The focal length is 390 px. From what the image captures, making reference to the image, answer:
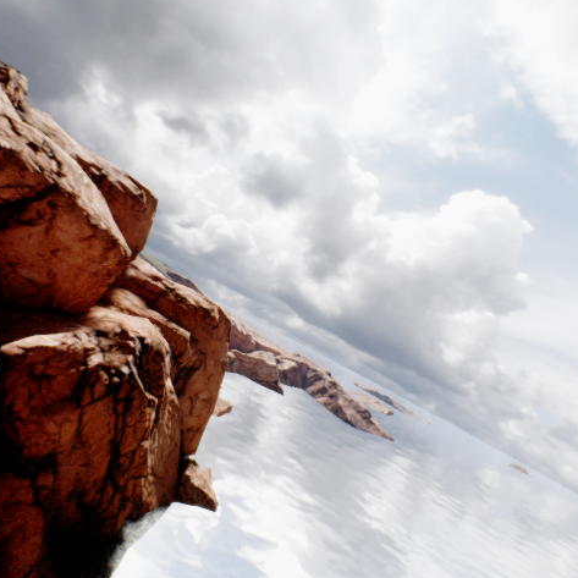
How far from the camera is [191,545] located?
3701cm

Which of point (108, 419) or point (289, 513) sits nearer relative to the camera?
point (108, 419)

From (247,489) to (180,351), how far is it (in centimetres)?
2137

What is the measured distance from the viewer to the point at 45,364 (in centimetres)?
2476

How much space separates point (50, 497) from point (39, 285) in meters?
15.0

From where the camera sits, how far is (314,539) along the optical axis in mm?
49965

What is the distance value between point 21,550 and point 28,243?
1991 centimetres

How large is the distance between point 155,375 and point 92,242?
12561 mm

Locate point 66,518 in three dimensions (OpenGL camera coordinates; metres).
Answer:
(-15.81, -16.17, -28.08)

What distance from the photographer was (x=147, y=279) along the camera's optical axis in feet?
160

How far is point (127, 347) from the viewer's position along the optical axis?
31.1m

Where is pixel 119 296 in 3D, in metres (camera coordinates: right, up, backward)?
(-19.66, -0.75, -44.44)

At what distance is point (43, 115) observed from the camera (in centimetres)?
3638

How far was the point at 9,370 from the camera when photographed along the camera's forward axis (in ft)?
76.2

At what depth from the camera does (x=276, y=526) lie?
48282 millimetres

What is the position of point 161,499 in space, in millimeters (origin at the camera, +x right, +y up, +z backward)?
(-13024, -21210, -40527)

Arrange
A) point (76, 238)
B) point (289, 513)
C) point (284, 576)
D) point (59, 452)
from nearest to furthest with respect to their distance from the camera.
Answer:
point (59, 452) → point (76, 238) → point (284, 576) → point (289, 513)

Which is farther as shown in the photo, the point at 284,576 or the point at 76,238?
the point at 284,576

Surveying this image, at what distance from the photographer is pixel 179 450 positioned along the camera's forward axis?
1783 inches

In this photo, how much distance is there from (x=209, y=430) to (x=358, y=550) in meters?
27.8

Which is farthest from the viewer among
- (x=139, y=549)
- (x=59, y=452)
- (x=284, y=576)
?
(x=284, y=576)

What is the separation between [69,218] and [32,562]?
896 inches

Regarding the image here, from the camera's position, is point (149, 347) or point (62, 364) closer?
point (62, 364)
